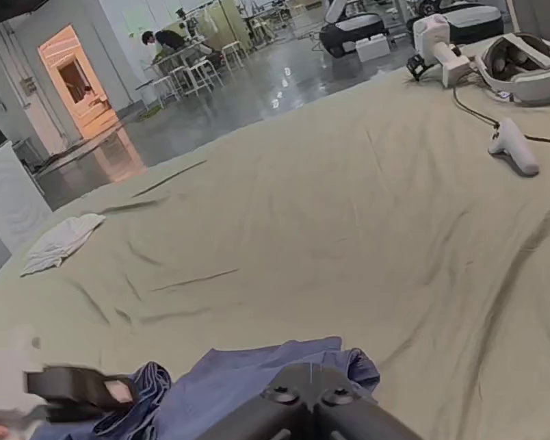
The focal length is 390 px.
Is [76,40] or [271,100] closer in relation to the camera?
[271,100]

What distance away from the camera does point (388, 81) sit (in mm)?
1100

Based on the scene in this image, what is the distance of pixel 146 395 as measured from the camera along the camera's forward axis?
388 millimetres

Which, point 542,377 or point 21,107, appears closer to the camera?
point 542,377

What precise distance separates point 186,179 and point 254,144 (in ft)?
0.702

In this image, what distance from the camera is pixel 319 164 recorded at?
79.8cm

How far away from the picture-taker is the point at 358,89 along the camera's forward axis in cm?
114.1

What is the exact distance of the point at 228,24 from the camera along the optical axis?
647.3 centimetres

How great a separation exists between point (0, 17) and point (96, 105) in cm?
273.8

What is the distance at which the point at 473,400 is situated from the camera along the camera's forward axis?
0.942 ft

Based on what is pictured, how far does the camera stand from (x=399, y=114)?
843 mm

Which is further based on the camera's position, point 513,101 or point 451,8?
point 451,8

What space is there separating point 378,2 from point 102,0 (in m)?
5.090

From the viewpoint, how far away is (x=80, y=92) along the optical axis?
709.7 centimetres

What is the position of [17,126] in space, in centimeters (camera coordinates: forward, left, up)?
(680.2, 536.8, 182.7)

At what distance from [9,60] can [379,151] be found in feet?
27.788

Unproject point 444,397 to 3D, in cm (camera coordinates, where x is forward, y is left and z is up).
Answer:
(30.3, -14.8, -16.2)
